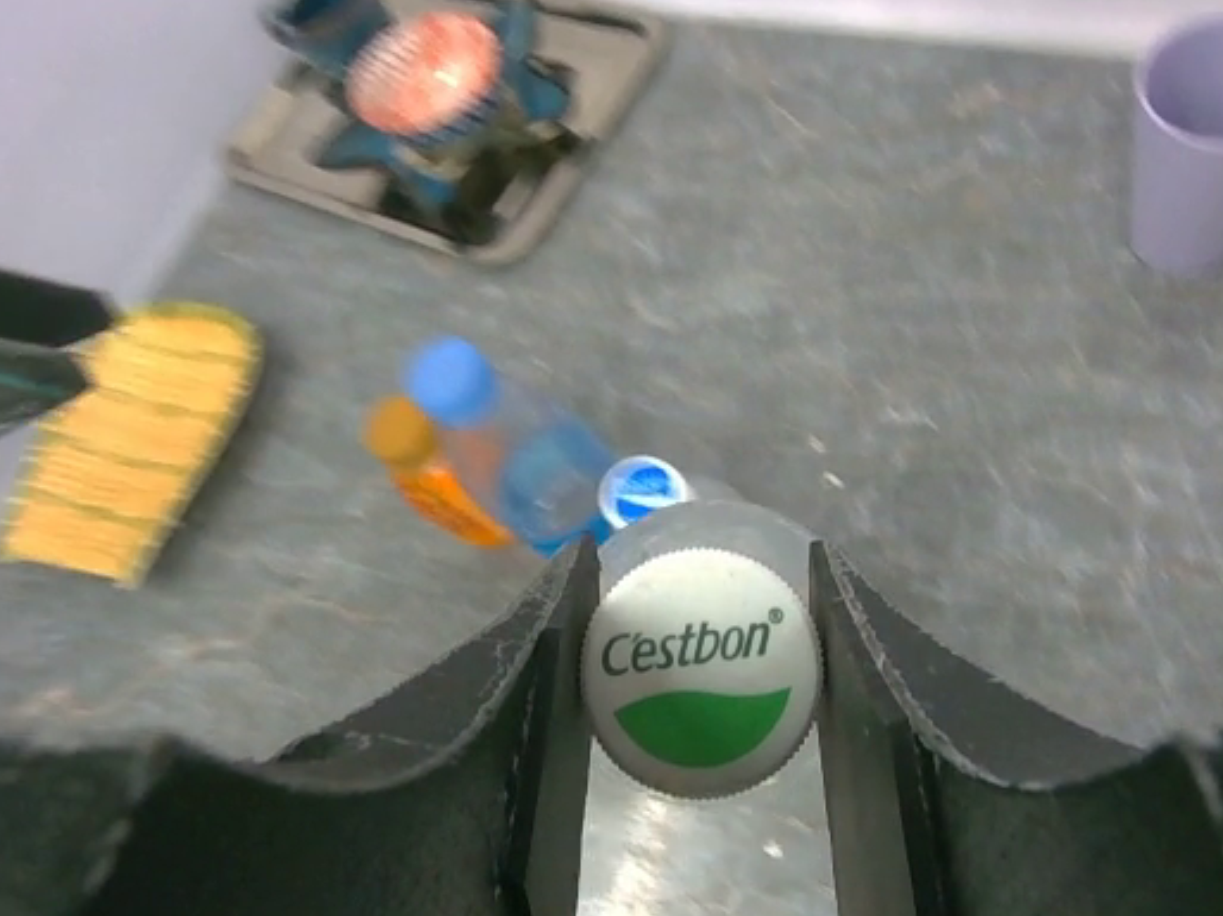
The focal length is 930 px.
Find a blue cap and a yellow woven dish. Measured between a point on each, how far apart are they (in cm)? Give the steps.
Blue cap: at (450, 381), depth ≈ 36.7 cm
Yellow woven dish: at (122, 455), depth ≈ 67.7 cm
Gap in the image plane ≈ 33.4 cm
Depth gap = 67.7 - 36.7 = 31.0 cm
Total distance = √(gap in the image plane² + depth gap²) = √(33.4² + 31.0²) = 45.6 cm
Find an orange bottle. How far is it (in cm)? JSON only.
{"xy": [398, 431], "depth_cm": 49.3}
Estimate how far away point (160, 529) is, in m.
0.619
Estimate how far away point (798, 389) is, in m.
0.581
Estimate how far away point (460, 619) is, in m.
0.569
